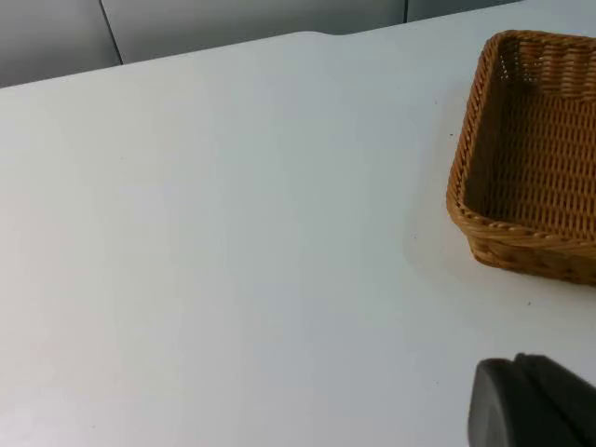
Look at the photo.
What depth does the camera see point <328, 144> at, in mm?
Its depth is about 613 mm.
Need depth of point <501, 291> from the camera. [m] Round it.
It's 0.47 m away.
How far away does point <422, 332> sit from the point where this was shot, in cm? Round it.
That's 46 cm.
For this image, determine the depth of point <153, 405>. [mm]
That's 434 mm.
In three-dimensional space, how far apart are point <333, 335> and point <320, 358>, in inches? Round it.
About 1 in.
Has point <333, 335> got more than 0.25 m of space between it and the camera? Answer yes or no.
Yes
